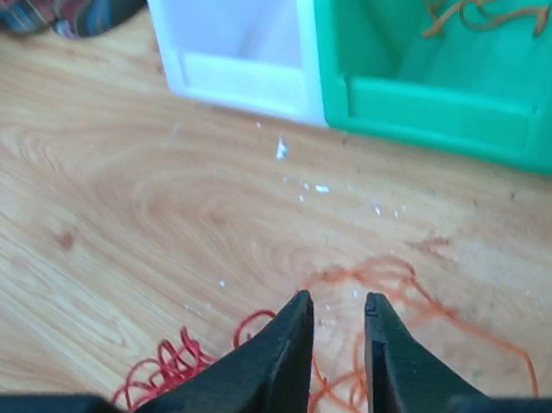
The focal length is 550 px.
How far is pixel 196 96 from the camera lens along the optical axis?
1.136 feet

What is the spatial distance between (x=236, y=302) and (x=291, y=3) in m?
0.204

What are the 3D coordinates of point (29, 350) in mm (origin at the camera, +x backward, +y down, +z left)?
(-383, 96, 160)

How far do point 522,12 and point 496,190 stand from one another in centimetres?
10.2

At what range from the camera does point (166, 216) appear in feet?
1.196

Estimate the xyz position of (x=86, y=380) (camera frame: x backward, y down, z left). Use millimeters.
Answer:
(-346, 106, 113)

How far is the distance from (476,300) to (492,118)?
8.3 centimetres

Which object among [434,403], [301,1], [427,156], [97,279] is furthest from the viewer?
[97,279]

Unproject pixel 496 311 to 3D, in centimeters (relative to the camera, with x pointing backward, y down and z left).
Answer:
(-23.2, 4.7, -9.9)

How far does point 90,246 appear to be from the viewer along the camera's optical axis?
390 mm

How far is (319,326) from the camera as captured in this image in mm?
277

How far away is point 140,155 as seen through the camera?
401 mm

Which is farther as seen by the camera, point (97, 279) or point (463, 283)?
point (97, 279)

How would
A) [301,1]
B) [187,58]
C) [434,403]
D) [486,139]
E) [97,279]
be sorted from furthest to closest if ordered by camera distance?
[97,279], [187,58], [301,1], [486,139], [434,403]

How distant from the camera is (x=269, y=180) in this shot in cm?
33.1

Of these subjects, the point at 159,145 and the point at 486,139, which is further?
the point at 159,145

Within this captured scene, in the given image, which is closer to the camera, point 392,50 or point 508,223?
point 508,223

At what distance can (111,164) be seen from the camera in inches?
16.29

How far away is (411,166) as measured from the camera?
0.932 feet

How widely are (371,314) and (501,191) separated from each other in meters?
0.161

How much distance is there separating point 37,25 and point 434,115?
410mm

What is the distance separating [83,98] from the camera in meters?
0.464

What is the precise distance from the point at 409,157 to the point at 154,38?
0.249m
